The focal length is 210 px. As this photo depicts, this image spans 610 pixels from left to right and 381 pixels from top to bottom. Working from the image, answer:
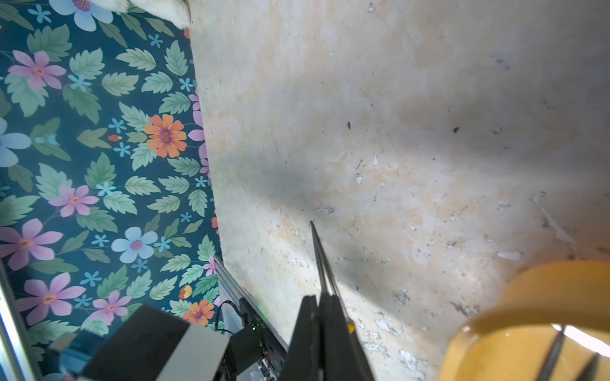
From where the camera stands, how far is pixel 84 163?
46.1 cm

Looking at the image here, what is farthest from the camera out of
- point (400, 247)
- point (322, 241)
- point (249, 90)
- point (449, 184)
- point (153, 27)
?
point (153, 27)

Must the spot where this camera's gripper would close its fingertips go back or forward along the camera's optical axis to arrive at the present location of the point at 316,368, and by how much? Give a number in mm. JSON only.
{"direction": "back", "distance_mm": 32}

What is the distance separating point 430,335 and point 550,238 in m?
0.106

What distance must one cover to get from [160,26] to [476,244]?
71.9 cm

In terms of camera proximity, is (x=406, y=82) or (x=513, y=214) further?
(x=406, y=82)

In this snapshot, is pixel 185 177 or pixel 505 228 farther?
pixel 185 177

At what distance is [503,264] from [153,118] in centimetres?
67.8

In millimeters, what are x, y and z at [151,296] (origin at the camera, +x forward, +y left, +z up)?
(576, 438, -278)

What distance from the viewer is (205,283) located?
0.664m

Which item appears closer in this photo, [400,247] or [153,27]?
[400,247]

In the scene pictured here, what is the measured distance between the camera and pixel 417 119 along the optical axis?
0.148m

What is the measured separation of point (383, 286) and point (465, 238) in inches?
3.29

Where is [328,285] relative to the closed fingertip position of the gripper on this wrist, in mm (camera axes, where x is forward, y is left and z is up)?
(157, -17, -59)

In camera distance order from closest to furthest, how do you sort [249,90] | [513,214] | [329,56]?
[513,214]
[329,56]
[249,90]

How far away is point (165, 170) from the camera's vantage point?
0.558m

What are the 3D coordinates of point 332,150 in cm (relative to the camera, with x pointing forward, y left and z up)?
(21.2, -1.9, 3.3)

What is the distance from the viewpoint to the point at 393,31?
0.496ft

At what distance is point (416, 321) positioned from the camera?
0.173 metres

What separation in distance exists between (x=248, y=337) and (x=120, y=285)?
0.374 metres

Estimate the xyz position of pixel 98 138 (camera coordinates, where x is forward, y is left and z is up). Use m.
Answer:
(0.469, 0.474, 0.098)

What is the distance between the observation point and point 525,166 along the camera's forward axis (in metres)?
0.112

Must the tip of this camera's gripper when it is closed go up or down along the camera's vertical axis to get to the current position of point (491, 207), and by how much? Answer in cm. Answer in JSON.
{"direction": "up", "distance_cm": 3.9}

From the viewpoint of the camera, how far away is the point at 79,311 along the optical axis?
487mm

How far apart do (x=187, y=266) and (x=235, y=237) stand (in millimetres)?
268

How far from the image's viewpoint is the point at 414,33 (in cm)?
14.1

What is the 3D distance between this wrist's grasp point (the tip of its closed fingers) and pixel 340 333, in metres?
0.029
